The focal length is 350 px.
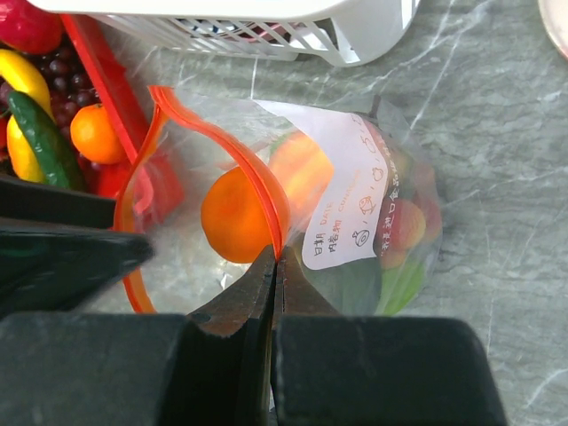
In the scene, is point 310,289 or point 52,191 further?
point 52,191

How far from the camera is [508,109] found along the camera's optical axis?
0.315 m

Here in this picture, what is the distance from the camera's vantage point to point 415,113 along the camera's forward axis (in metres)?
0.345

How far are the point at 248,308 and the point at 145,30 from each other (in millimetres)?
393

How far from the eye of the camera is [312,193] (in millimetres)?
164

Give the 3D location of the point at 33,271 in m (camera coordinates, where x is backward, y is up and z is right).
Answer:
(-0.148, -0.026, -0.111)

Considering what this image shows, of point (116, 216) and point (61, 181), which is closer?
point (116, 216)

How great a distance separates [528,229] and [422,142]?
4.82 inches

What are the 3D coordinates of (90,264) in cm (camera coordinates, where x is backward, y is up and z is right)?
(-16.2, -2.5, -9.4)

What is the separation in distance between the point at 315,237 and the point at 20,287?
0.129 metres

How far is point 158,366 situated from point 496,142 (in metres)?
0.360

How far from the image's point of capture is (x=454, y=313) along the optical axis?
0.330 metres

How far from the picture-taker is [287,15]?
22.2 centimetres

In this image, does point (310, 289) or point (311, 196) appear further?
point (311, 196)

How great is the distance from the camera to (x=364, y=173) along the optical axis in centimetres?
17.7

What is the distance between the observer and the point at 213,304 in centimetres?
8.5

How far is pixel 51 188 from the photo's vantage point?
20.5cm

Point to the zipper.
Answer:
(257, 177)
